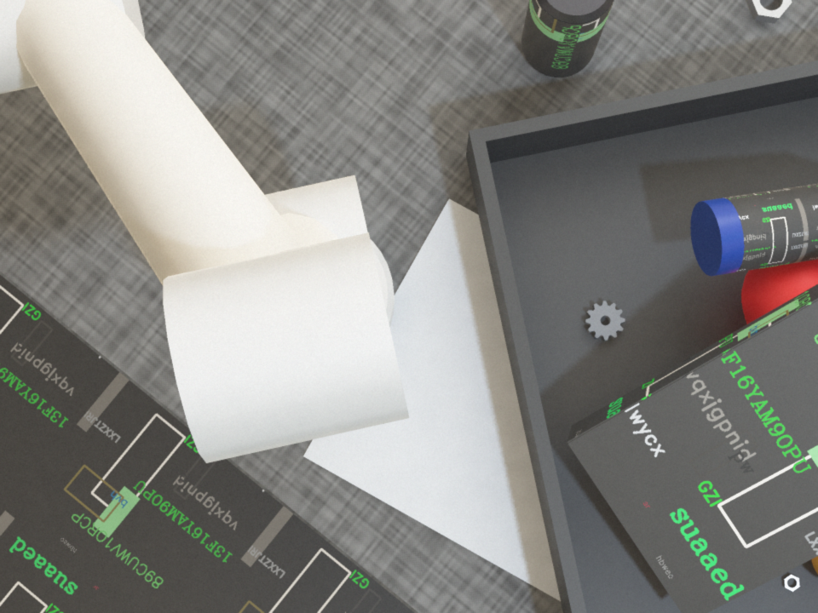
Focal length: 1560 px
Any idea how far the surface at (x=803, y=542) is from the gear at (x=610, y=316)?
Around 202 millimetres.
What's the distance from my viewpoint to the gear at (x=610, y=316)?
Around 1076 millimetres.
how far away is the surface at (x=13, y=101) from the surface at (x=515, y=289)
Around 391 millimetres.
How far off is the surface at (x=578, y=135) from the surface at (x=772, y=489)?
Around 273 millimetres.
